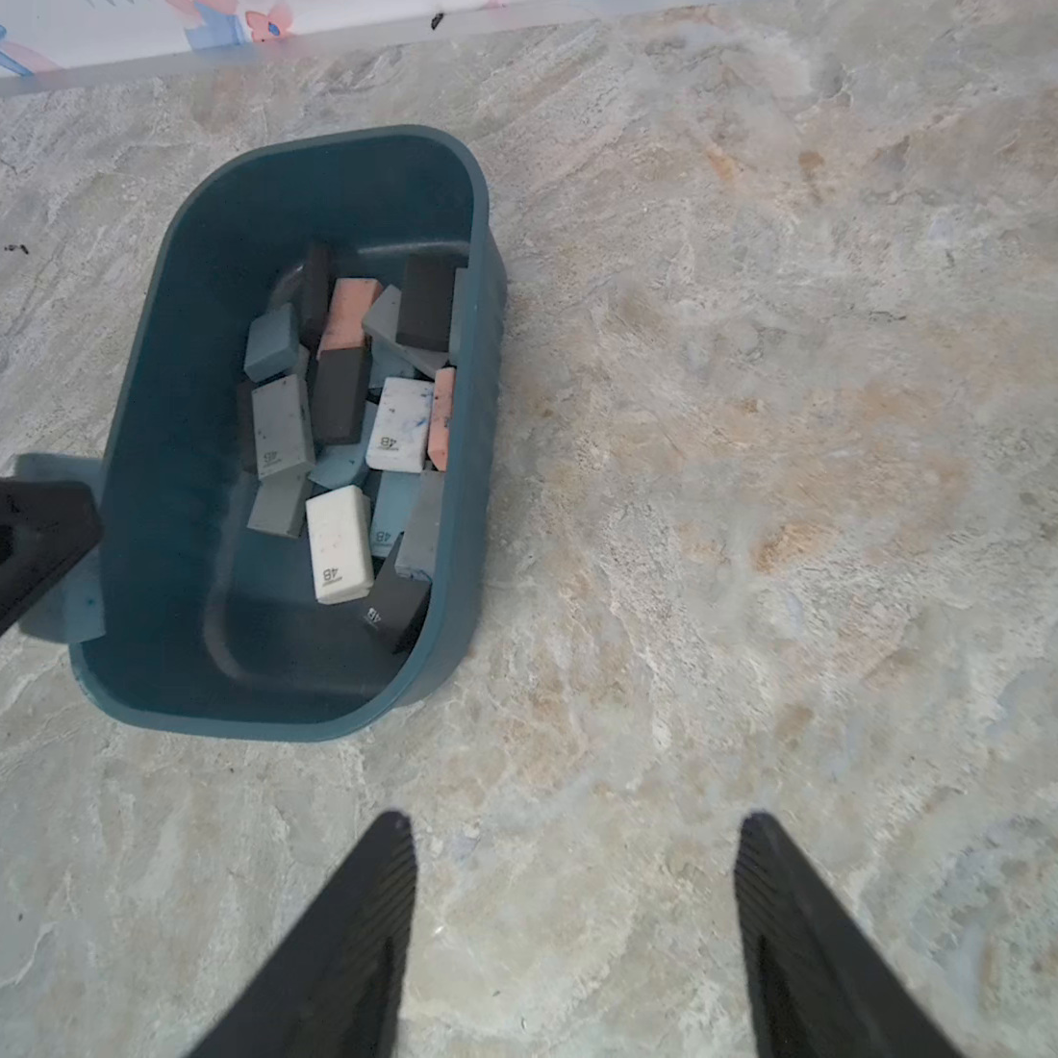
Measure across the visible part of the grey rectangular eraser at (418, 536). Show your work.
True size: about 4.4 cm
Endpoints: (413, 577), (428, 471)
Size in the image = sqrt((428 - 413)^2 + (577 - 471)^2) = 107 px
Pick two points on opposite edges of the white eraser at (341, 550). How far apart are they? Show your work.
True size: about 4.7 cm
Endpoints: (334, 489), (348, 600)
Size in the image = sqrt((348 - 334)^2 + (600 - 489)^2) = 112 px
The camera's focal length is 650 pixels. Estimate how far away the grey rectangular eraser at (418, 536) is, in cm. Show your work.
Depth = focal length * true size / size in the image = 650 * 4.4 / 107 = 26.7 cm
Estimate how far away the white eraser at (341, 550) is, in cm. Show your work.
Depth = focal length * true size / size in the image = 650 * 4.7 / 112 = 27.3 cm
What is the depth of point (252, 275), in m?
0.346
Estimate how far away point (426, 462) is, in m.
0.298
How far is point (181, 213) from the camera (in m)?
0.310
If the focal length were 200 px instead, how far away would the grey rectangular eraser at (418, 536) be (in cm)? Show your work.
Depth = focal length * true size / size in the image = 200 * 4.4 / 107 = 8.2 cm
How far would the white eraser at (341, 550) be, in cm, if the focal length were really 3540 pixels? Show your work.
Depth = focal length * true size / size in the image = 3540 * 4.7 / 112 = 148.6 cm
